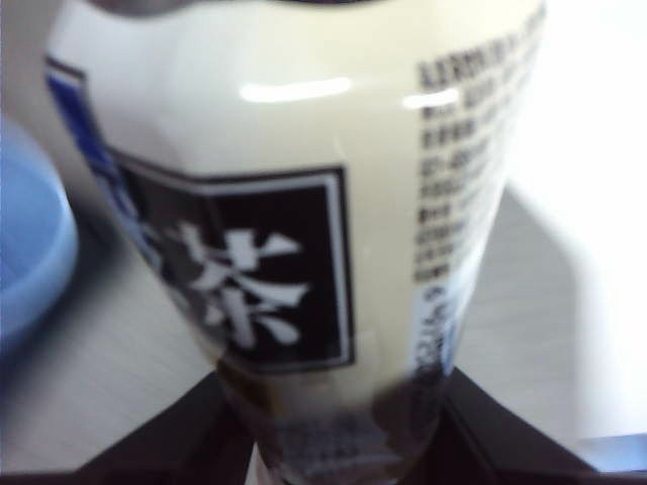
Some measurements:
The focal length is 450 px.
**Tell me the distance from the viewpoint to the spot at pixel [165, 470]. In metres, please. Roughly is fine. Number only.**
0.07

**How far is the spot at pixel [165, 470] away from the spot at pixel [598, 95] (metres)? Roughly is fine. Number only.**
0.59

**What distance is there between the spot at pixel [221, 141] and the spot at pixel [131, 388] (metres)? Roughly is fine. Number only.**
0.29

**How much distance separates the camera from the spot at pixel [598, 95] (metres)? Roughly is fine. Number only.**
0.52

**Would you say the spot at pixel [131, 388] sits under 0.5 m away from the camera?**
yep

